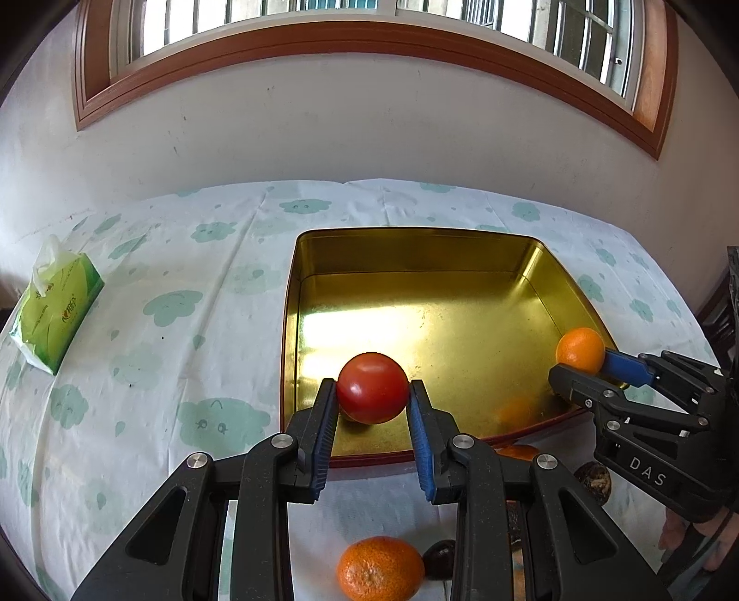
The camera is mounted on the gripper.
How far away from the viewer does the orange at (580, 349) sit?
Approximately 141 mm.

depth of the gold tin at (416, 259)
The camera is 252 mm from the gold tin at (416, 259).

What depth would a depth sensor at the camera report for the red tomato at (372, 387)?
The red tomato at (372, 387) sits about 103 mm away.

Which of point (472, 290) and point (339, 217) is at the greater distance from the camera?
The farther one is point (339, 217).

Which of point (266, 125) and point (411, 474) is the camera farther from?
The farther one is point (266, 125).

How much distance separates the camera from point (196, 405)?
Roughly 163 mm from the viewpoint.

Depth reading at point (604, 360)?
Looks like 147 mm.

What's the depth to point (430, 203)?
Around 373 mm.

